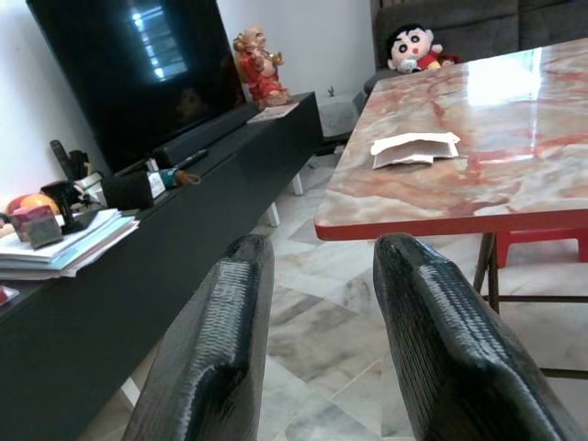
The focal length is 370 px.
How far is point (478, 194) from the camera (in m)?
0.36
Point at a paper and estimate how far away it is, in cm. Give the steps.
Pixel: (407, 147)
Opposite edges: (371, 152), (454, 144)
Span in pixels = sqrt((454 - 371)**2 + (152 - 144)**2) = 83 px
Physical span ~ 10.2 cm
Depth = focal length * physical span / span in pixels = 370 * 10.2 / 83 = 45.5 cm
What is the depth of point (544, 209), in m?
0.32
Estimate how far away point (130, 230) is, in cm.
91.0
